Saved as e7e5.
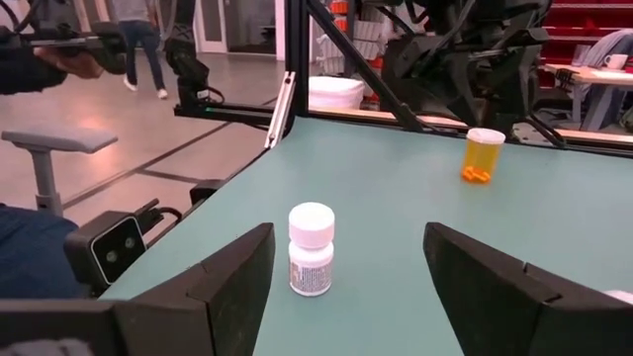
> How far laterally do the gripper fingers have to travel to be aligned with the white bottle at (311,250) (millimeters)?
I'd say 16 mm to the left.
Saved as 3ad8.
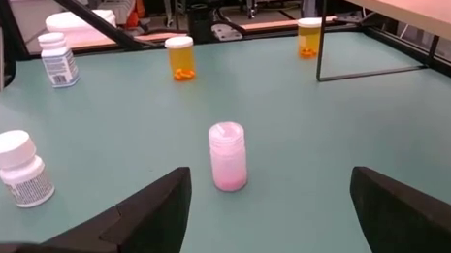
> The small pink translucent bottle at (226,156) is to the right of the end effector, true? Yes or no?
no
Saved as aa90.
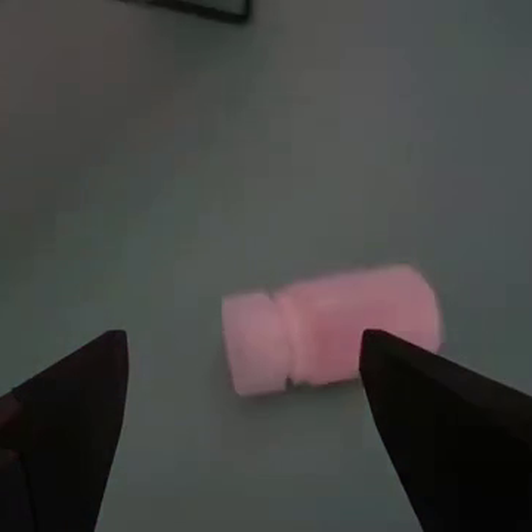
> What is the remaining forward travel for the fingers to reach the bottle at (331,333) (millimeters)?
Estimated 32 mm.
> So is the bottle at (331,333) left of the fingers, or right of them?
Right, that's it.
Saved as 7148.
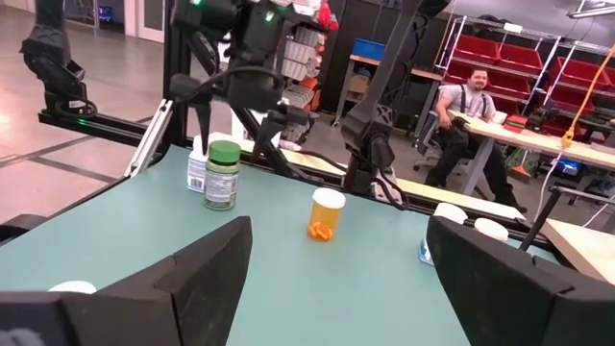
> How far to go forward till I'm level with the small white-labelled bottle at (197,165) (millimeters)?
351 mm ahead.
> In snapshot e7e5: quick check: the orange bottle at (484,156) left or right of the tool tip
The answer is right.
